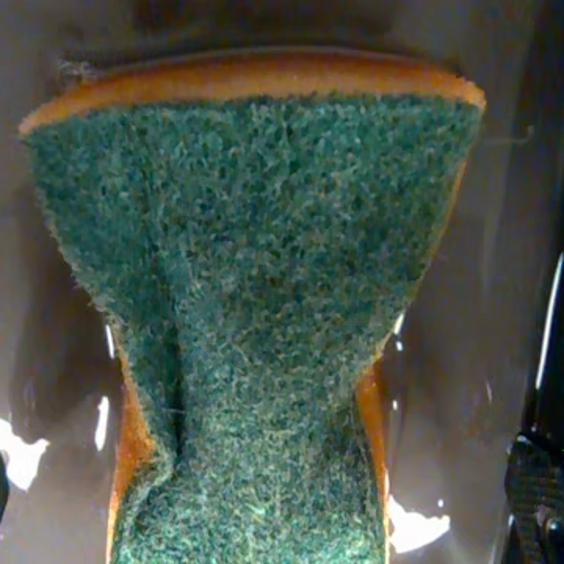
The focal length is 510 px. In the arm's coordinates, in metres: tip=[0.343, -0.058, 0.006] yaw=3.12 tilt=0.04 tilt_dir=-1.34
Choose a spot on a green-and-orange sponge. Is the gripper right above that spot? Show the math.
Green-and-orange sponge: at (251, 315)
Spot straight below the gripper: (257, 462)
Offset right in the image ≈ -0.001 m
Offset up in the image ≈ 0.037 m
Image right, in the arm's axes = (cos(yaw), sin(yaw)) = (cos(3.12), sin(3.12)) = (-1.000, 0.022)
Image up, in the arm's axes = (-sin(yaw), cos(yaw)) = (-0.022, -1.000)
Move = offset right * image right + offset up * image up = -0.001 * (-1.000, 0.022) + 0.037 * (-0.022, -1.000) = (0.000, -0.037) m
Target = tip + move = (0.343, -0.058) + (0.000, -0.037) = (0.343, -0.095) m
Distance to move = sqrt(0.000^2 + (-0.037)^2) = 0.037 m
Lined up (within 0.02 m)? 0.037 >= 0.02, so no
